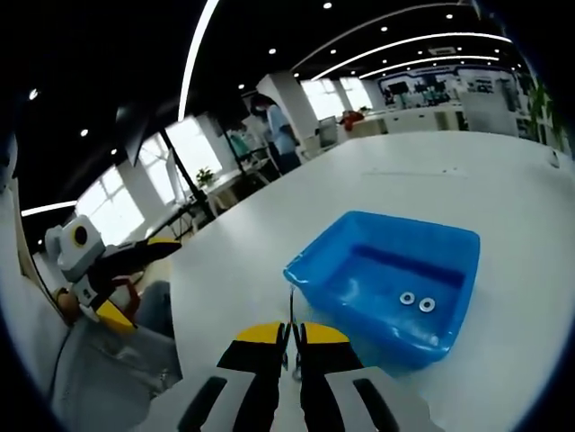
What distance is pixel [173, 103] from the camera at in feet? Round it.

9 ft

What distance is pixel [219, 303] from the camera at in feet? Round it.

1 ft

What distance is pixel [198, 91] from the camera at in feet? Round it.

9 ft

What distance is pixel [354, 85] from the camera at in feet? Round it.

15 ft

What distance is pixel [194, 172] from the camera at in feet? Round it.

13 ft

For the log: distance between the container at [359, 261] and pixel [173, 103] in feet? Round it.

14 ft

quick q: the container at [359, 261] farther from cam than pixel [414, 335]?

yep

